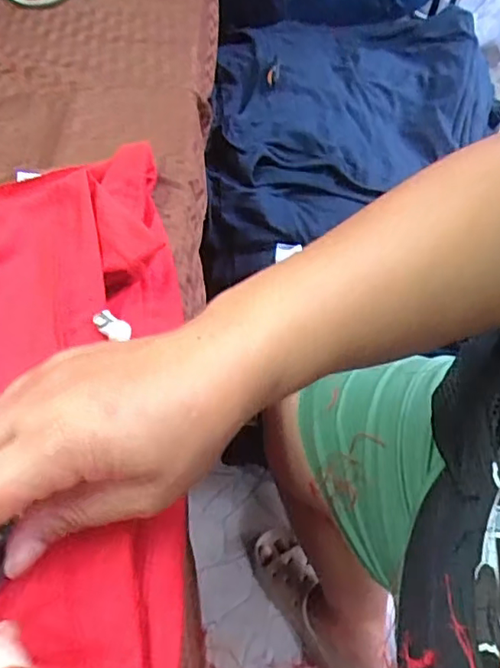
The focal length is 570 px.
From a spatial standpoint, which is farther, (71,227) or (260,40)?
(260,40)

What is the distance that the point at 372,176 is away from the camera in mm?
670

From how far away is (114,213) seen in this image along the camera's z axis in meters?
0.32

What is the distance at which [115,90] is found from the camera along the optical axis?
0.44m

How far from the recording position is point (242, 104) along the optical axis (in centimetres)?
67.7

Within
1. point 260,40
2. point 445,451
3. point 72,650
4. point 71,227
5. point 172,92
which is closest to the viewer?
point 72,650

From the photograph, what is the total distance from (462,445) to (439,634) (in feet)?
0.34

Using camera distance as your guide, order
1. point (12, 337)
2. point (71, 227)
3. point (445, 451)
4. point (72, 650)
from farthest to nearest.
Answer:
point (445, 451) > point (71, 227) > point (12, 337) > point (72, 650)

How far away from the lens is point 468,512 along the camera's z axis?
0.975 ft

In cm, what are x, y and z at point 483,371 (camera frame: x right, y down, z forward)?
(14.3, 2.3, 35.4)

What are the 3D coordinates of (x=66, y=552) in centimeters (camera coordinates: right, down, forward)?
(-7.4, 8.8, 23.5)

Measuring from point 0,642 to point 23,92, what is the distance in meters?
0.43

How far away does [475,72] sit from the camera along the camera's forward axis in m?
0.83

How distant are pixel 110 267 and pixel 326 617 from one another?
604 mm

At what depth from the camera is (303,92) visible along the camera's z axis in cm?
73.2

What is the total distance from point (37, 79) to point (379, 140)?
0.47 m

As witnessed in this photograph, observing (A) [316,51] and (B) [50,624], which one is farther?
(A) [316,51]

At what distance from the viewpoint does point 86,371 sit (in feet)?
0.69

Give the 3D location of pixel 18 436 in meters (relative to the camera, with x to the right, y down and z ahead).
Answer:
(-0.078, 0.035, 0.194)

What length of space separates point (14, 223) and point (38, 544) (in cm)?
18.3

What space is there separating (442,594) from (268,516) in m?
0.67

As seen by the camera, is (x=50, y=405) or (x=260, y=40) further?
(x=260, y=40)

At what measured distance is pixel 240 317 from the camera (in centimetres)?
23.9
